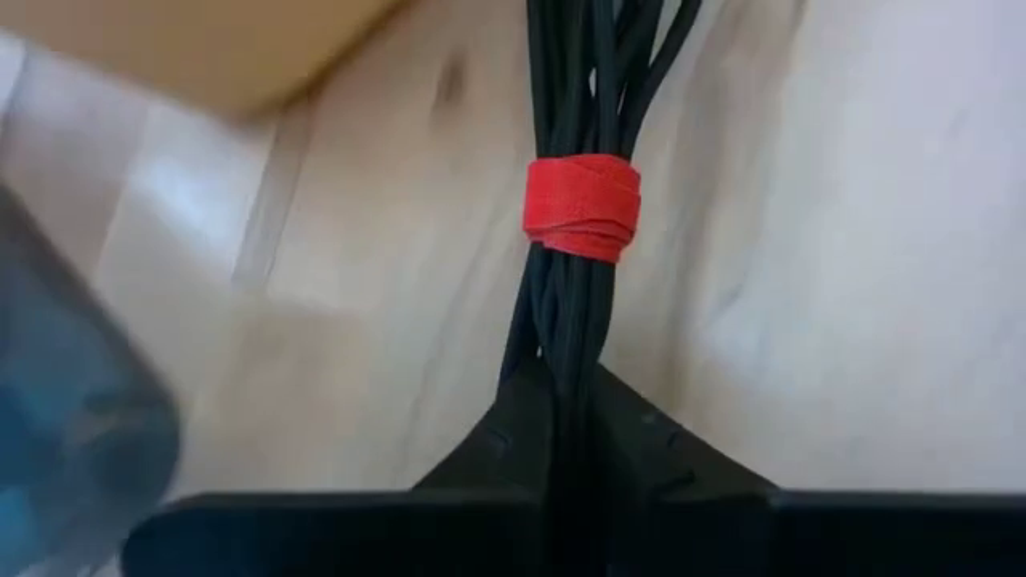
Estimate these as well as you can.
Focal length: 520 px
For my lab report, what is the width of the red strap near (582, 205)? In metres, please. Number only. 0.02
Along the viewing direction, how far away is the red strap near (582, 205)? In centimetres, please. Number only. 9
